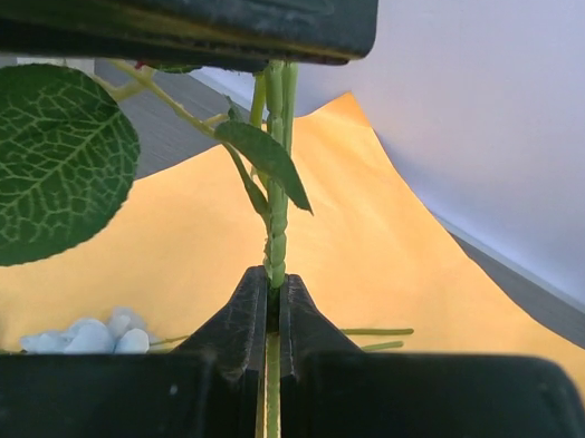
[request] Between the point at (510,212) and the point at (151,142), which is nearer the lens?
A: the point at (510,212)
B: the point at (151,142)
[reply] B
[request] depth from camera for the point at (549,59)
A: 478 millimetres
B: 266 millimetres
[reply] A
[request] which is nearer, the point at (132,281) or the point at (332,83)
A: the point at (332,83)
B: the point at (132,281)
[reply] B
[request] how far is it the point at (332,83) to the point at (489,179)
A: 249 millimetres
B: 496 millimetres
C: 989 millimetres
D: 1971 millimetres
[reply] A
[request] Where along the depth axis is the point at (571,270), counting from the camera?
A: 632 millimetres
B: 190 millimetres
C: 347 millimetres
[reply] A
